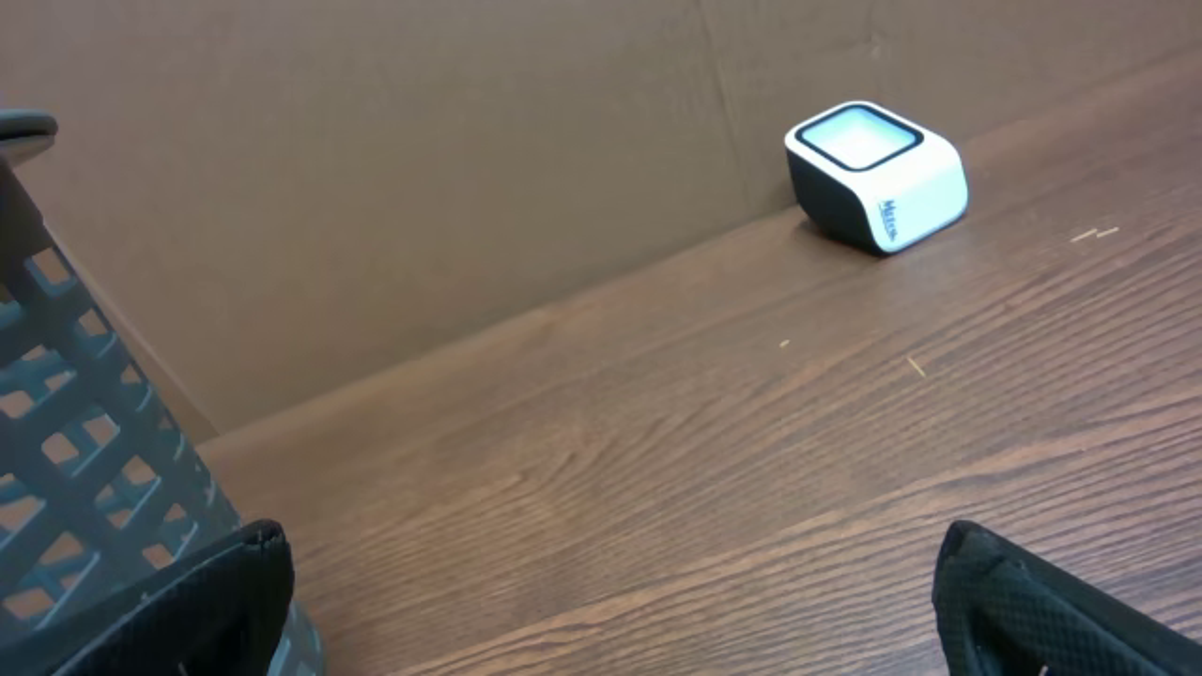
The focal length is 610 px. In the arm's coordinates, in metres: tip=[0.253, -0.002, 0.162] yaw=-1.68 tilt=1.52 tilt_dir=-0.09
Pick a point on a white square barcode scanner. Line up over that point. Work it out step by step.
White square barcode scanner: pixel (874, 168)
Going straight down, the gripper lands: below the picture
Error right in the picture: about 0.180 m
Error up in the picture: about 0.400 m
Picture right, in the arm's axes = (cos(yaw), sin(yaw)) = (cos(-1.68), sin(-1.68)) = (-0.109, -0.994)
Picture up, in the arm's axes = (-sin(yaw), cos(yaw)) = (0.994, -0.109)
Move = error right * picture right + error up * picture up = 0.180 * (-0.109, -0.994) + 0.400 * (0.994, -0.109) = (0.378, -0.223) m
Target = tip + move = (0.253, -0.002) + (0.378, -0.223) = (0.631, -0.225) m
Length of the move = sqrt(0.378^2 + (-0.223)^2) = 0.439 m
Lined up before moving (within 0.02 m)? 0.439 >= 0.02, so no
